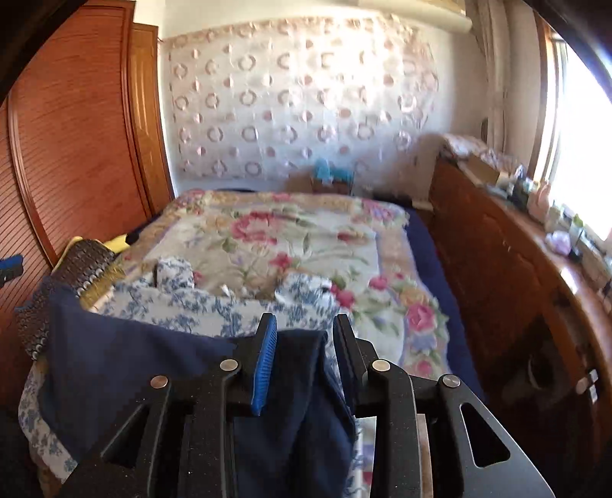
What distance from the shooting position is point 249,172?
196.6 centimetres

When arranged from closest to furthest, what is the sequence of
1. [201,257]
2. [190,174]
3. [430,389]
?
[430,389] → [201,257] → [190,174]

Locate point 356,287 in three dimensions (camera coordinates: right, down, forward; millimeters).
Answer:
(170, 94, 793)

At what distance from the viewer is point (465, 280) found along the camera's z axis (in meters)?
1.240

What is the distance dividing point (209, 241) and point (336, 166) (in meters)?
1.327

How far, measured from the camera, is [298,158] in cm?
186.5

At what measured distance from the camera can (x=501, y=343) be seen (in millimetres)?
820

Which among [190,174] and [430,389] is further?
[190,174]

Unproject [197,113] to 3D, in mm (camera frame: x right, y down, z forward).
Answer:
(-952, -1276, 1606)

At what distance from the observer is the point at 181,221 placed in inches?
42.89

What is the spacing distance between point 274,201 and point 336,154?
87.0 centimetres

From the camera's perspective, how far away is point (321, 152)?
1819 mm

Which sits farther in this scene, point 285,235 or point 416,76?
point 416,76

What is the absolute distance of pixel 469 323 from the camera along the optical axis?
44.43 inches

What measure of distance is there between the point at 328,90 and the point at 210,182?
134.4 centimetres

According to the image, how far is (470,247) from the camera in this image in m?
1.206

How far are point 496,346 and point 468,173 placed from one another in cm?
109.5
